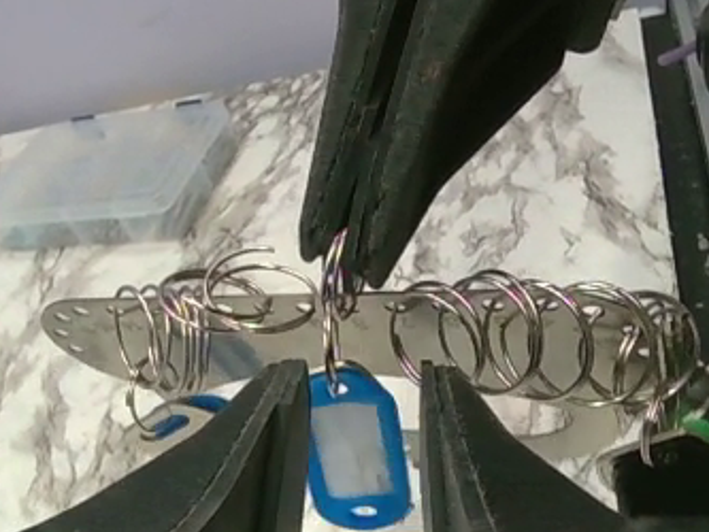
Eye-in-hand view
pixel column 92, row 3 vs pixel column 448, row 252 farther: Pixel column 92, row 3.
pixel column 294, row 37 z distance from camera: 81.8 centimetres.
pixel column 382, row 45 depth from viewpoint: 14.6 centimetres.
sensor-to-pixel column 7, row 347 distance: 63.1 centimetres.
